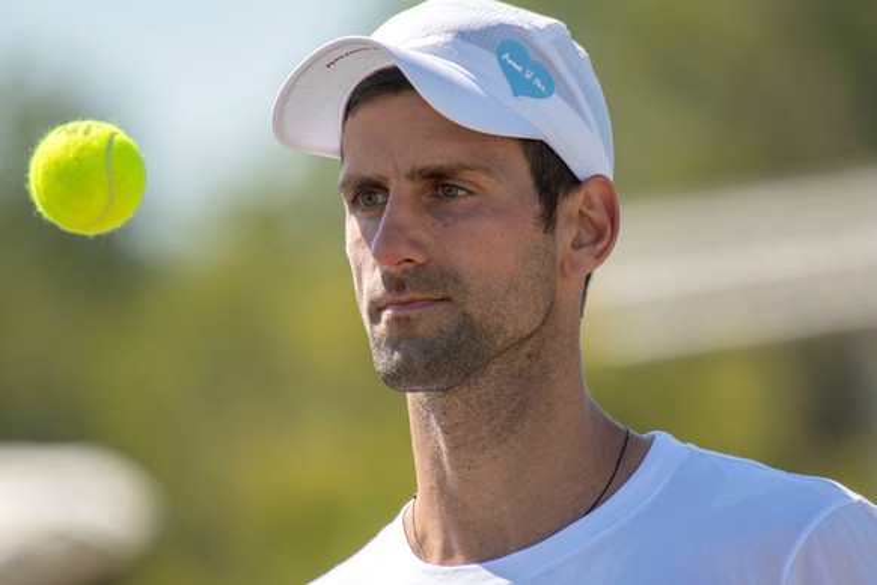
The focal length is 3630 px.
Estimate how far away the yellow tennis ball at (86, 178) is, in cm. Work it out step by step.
Opposite edges: (26, 178), (146, 178)
Physical span ≈ 26.7 cm
Span in pixels = 146 − 26 = 120 px
Depth = focal length × physical span / span in pixels = 3630 × 26.7 / 120 = 807.7 cm
